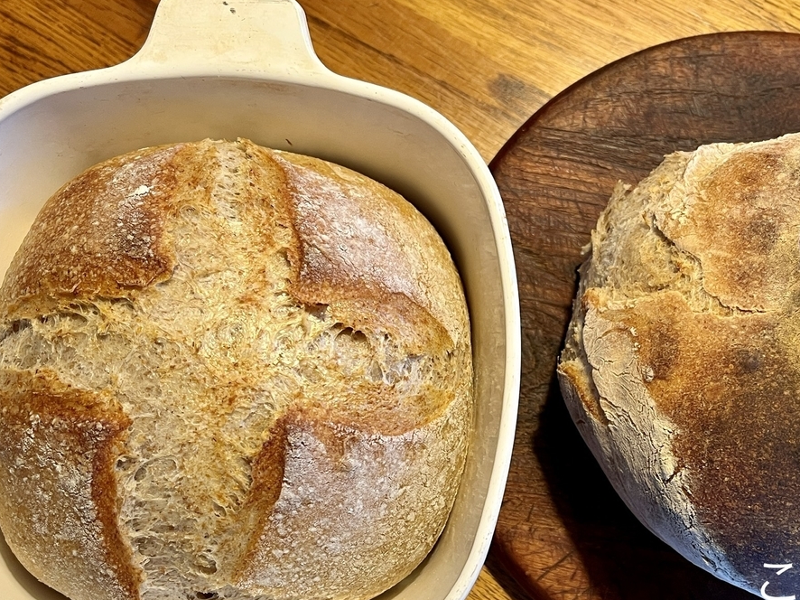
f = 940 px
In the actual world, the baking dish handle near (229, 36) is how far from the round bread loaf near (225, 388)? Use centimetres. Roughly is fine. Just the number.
14
